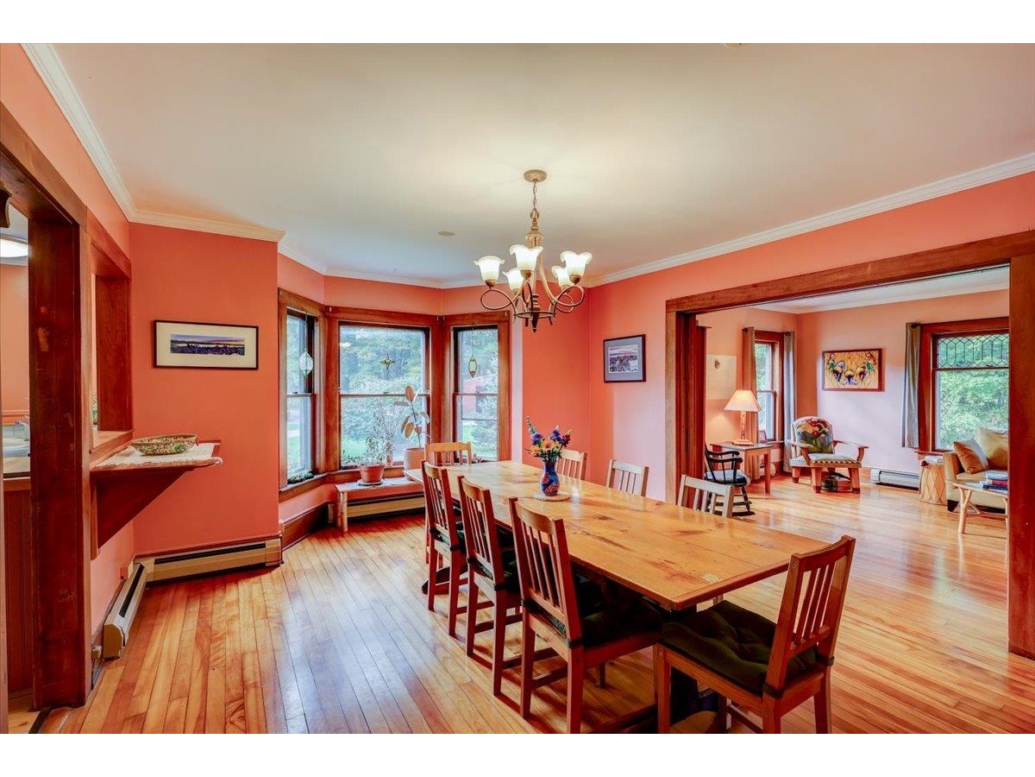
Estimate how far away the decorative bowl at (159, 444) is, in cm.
262.5
